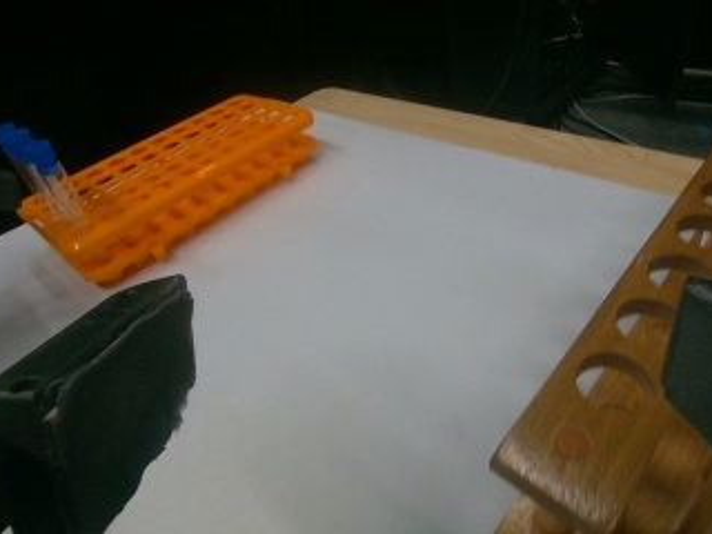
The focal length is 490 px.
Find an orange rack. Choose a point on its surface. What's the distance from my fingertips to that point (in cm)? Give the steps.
Where the fingertips would meet: at (415, 294), depth: about 11.2 cm
Orange rack: at (190, 172), depth: about 40.6 cm
Forward = object depth - fingertip depth = 40.6 - 11.2 = 29.4 cm
Right of the fingertips: about -16.6 cm
Down from the fingertips: about -8.5 cm
Distance = sqrt(forward^2 + right^2 + down^2) = sqrt(29.4^2 + (-16.6)^2 + (-8.5)^2) = 34.8 cm
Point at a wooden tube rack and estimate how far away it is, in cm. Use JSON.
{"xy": [615, 470], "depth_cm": 13.1}
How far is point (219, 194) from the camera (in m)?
0.419
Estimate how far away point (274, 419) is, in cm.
26.2
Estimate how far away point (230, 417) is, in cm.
26.8
